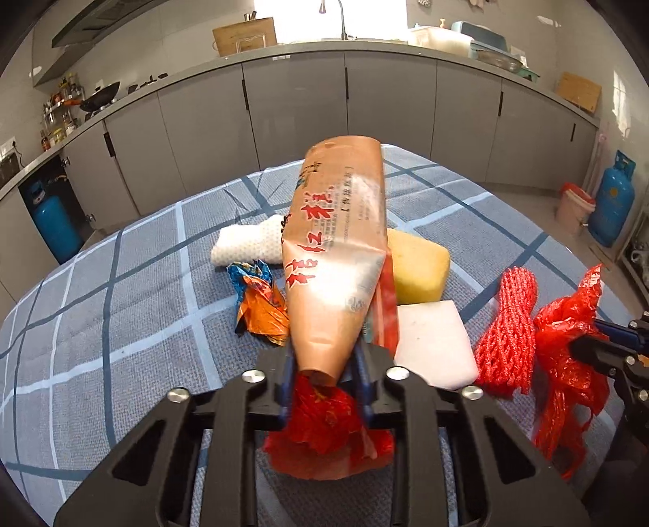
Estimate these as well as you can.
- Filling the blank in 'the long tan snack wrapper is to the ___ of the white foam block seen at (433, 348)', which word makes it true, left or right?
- left
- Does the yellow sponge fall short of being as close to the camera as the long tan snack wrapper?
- yes
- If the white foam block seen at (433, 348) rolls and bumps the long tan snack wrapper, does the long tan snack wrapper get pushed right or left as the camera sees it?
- left
